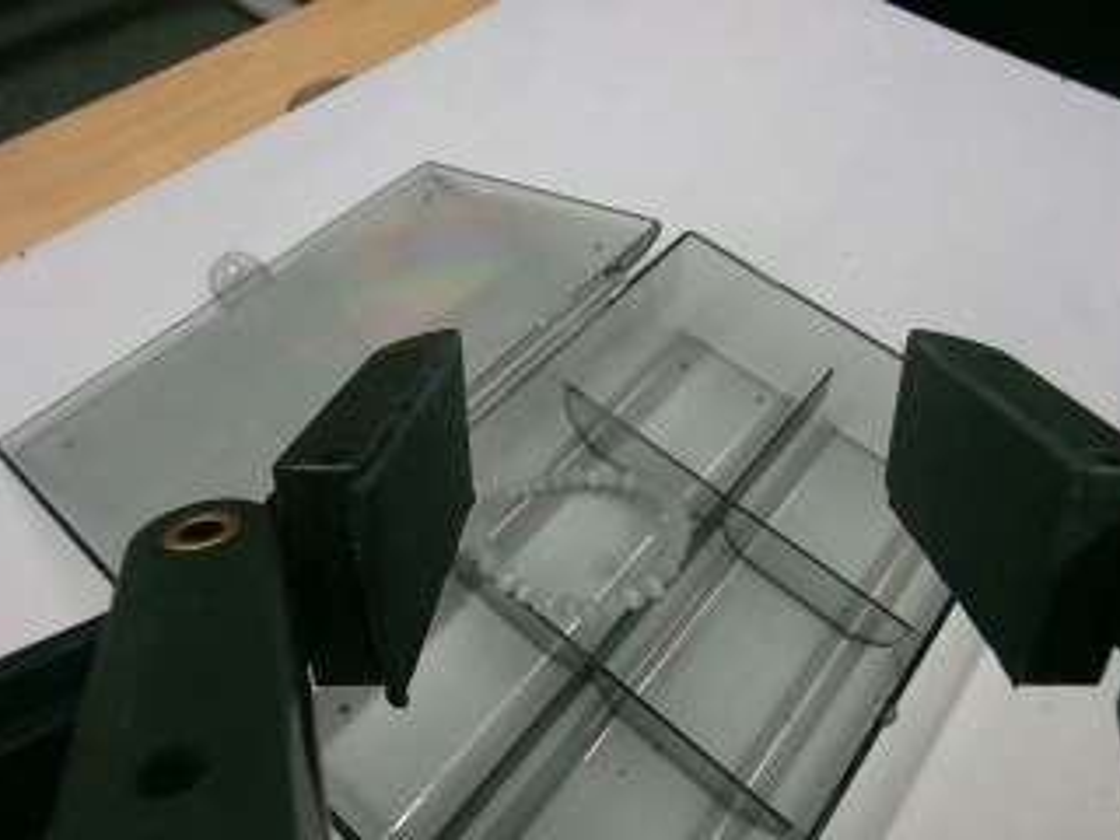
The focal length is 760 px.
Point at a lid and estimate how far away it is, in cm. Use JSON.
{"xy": [481, 253], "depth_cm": 29.7}
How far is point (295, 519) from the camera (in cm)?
7.5
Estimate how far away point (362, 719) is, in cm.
20.0
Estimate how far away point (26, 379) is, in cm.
25.2
